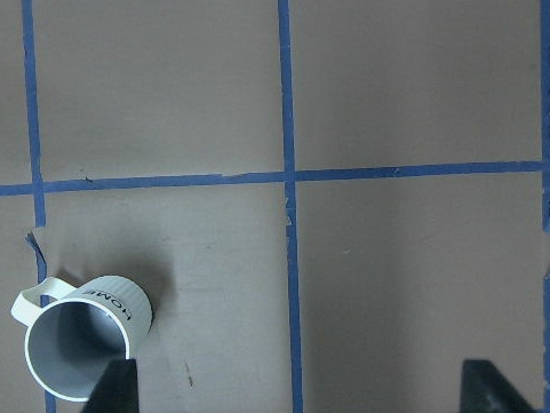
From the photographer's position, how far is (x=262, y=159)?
0.503m

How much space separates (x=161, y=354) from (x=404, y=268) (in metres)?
0.249

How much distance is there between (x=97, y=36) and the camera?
49.0cm

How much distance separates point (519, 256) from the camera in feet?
1.692

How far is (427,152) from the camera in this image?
1.657 ft

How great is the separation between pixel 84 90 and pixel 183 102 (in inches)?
3.77

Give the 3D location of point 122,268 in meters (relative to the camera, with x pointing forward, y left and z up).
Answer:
(0.512, 0.147, -0.060)

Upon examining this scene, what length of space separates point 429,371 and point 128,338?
0.289m

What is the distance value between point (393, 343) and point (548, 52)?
0.311 metres

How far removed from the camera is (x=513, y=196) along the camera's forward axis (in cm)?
51.0

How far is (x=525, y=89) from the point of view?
50.0 centimetres

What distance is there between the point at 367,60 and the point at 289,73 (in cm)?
7.4

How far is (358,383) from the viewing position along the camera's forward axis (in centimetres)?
52.5

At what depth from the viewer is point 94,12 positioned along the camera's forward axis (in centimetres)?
48.8

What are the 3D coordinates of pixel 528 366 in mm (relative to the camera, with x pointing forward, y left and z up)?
(526, -243, -153)

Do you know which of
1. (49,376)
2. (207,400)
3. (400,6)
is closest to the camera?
(49,376)

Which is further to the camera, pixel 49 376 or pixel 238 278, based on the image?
pixel 238 278

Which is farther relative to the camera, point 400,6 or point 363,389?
point 363,389

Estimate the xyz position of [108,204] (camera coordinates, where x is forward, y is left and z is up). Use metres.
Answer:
(0.506, 0.161, 0.002)

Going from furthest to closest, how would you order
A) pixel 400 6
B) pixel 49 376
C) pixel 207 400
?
pixel 207 400, pixel 400 6, pixel 49 376

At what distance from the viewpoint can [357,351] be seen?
52.2cm

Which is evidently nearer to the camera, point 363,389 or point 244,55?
point 244,55

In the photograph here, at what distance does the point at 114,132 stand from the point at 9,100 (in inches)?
4.16
